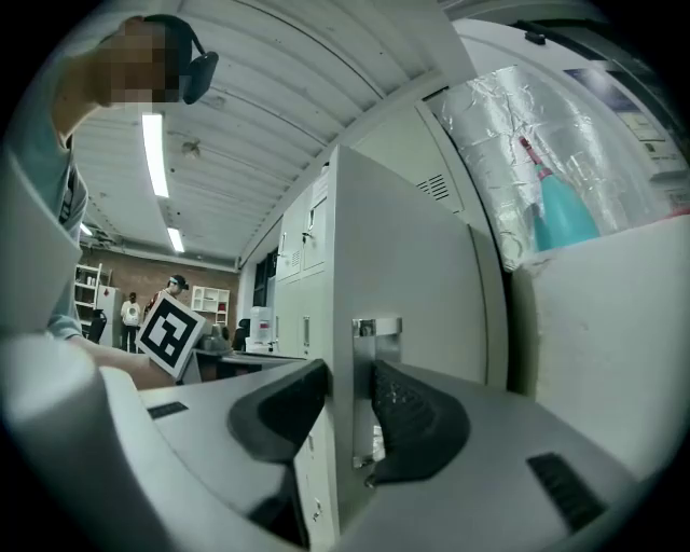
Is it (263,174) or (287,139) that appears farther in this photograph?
(263,174)

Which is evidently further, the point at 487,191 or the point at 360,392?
the point at 487,191

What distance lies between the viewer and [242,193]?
2021 millimetres

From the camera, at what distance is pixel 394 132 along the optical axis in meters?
0.40

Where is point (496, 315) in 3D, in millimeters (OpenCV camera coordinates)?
(230, 61, 195)

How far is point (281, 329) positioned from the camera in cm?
71.5

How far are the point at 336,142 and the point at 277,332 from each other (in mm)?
1773

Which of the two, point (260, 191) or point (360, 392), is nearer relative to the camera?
point (360, 392)

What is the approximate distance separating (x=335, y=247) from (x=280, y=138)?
2.02m

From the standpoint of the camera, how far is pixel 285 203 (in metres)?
2.13

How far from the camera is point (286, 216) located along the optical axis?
0.92 metres

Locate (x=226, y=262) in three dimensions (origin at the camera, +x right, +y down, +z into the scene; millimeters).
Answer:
(-3338, -376, 3940)

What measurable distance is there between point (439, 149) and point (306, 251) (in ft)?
1.81

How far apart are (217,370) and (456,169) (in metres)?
0.51

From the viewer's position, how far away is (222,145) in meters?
1.23

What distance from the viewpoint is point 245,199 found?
2.17m

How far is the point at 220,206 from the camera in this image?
2.17m

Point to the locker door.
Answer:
(416, 259)
